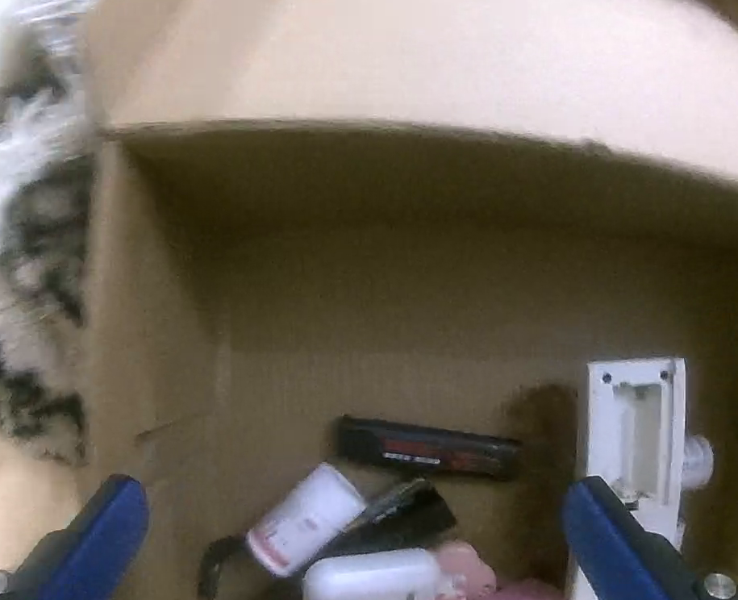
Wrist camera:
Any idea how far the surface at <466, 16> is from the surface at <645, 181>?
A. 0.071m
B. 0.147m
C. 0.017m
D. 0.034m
A.
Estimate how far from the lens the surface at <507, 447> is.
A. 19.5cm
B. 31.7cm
A.
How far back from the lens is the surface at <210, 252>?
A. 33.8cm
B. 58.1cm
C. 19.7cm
C.
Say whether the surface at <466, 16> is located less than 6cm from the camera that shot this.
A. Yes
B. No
B.
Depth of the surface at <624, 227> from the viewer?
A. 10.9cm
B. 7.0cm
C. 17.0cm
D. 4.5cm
C.
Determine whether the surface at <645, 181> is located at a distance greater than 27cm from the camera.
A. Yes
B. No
B.
